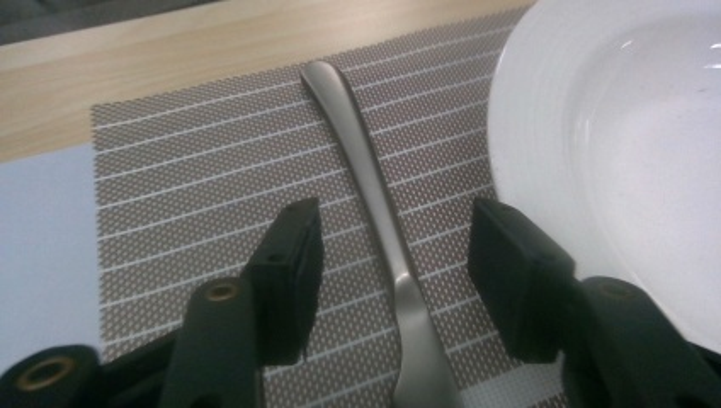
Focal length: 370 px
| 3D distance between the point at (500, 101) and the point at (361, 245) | 6.8 cm |
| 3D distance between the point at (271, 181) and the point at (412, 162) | 5.6 cm |
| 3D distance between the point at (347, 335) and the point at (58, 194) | 12.1 cm |
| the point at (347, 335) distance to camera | 12.1 cm |
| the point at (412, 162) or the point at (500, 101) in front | The point at (500, 101) |
